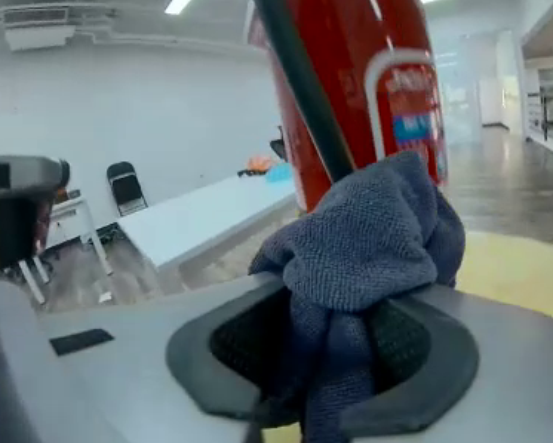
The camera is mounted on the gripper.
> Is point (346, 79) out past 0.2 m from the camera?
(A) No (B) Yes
A
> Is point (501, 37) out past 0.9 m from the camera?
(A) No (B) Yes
B
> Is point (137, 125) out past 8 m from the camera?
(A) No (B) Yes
A
